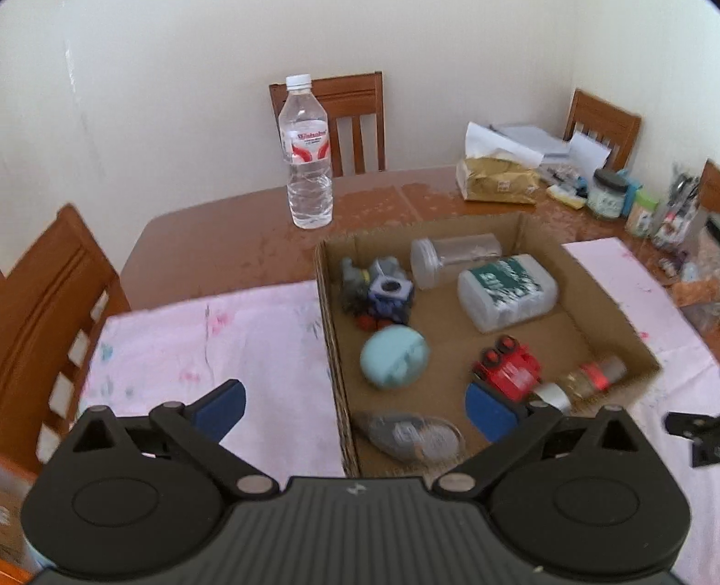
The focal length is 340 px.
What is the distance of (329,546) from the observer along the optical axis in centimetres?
4.1

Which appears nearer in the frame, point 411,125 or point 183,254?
point 183,254

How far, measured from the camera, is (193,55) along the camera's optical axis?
2.807ft

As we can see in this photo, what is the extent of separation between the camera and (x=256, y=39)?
2.893 ft

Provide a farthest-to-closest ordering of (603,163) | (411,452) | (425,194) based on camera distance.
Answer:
(603,163) → (425,194) → (411,452)

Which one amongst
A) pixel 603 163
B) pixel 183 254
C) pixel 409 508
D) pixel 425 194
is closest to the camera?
pixel 409 508

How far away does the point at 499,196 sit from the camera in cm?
52.0

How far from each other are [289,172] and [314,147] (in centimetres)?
5.2

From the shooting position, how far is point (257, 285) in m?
0.41

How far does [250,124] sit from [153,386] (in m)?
1.06

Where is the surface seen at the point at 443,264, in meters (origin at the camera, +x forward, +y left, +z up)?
(0.335, -0.083, 0.028)

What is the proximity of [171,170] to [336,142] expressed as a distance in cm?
63.5

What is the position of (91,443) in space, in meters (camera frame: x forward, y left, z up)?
(0.065, 0.073, -0.041)

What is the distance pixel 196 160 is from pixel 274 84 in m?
0.41

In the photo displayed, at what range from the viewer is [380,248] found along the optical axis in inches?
14.21

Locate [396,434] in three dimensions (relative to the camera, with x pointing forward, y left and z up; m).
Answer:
(0.224, -0.026, -0.099)

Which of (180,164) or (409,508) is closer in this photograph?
(409,508)

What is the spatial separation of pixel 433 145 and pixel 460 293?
3.716ft

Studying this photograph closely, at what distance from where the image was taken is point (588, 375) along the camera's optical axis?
0.21 meters

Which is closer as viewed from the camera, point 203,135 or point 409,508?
point 409,508

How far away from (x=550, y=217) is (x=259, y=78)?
1.02m

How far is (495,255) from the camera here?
33.8 cm

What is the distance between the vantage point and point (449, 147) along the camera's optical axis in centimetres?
129.3
